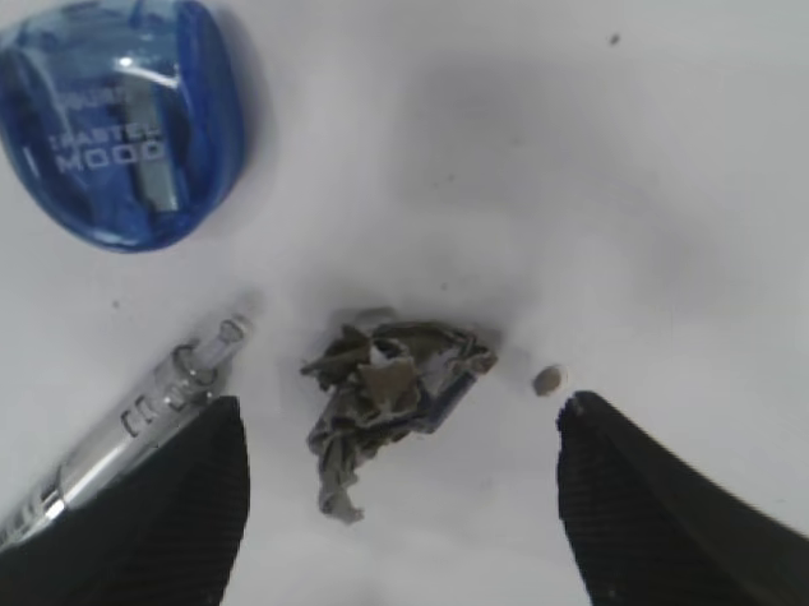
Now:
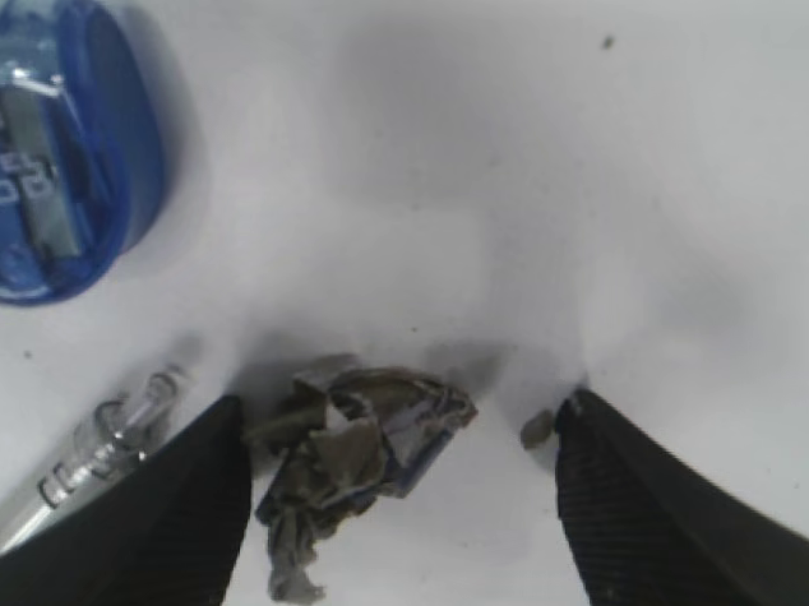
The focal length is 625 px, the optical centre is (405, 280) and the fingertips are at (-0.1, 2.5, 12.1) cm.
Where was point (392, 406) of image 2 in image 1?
[425, 353]
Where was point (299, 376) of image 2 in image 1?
[347, 323]
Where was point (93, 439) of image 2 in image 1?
[172, 375]
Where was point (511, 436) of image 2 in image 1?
[525, 385]
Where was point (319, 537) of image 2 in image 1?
[362, 457]
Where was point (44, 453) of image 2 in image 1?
[128, 386]
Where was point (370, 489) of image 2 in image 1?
[405, 420]
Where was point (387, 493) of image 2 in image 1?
[418, 428]
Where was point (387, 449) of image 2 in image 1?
[420, 389]
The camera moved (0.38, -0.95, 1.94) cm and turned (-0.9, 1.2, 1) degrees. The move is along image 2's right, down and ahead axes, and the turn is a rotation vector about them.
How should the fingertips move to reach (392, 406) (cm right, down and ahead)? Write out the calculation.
Match in image 1: (425, 353)
Lens distortion: small
Without the rotation = (425, 353) rotated by (0.9, -1.2, -1) degrees = (413, 343)
Shift in y = 343 - 406 = -63 px
Pixels from centre = 343 - 280 = 63 px
Depth = (focal length · move down - pixels from centre · move ahead) / shift = (625 · (-0.95) - 63 · 1.94) / (-63) = (-593.75 - 122.22) / (-63) = -715.97 / (-63) = 11.4 cm
Right of the camera = (x - centre x) · depth / focal length = (392 - 405) · 11.4 / 625 = -0.2 cm
Down from the camera = (y - centre y) · depth / focal length = (406 - 280) · 11.4 / 625 = 2.3 cm
From the fingertips = (right, down, depth) - fingertips = (-0.2, 2.3, 11.4) - (-0.1, 2.5, 12.1) = (-0.1, -0.2, -0.7) cm
Between the fingers? yes
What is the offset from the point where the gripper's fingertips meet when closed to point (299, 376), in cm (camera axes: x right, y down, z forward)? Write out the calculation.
Match in image 1: (347, 323)
Lens distortion: small
Without the rotation = (347, 323) rotated by (0.9, -1.2, -1) degrees = (335, 314)
Shift in y = 314 - 376 = -62 px
Pixels from centre = 314 - 280 = 34 px
Depth = (focal length · move down - pixels from centre · move ahead) / shift = (625 · (-0.95) - 34 · 1.94) / (-62) = (-593.75 - 65.96) / (-62) = -659.71 / (-62) = 10.6 cm
Right of the camera = (x - centre x) · depth / focal length = (299 - 405) · 10.6 / 625 = -1.8 cm
Down from the camera = (y - centre y) · depth / focal length = (376 - 280) · 10.6 / 625 = 1.6 cm
From the fingertips = (right, down, depth) - fingertips = (-1.8, 1.6, 10.6) - (-0.1, 2.5, 12.1) = (-1.7, -0.9, -1.5) cm
Between the fingers? maybe
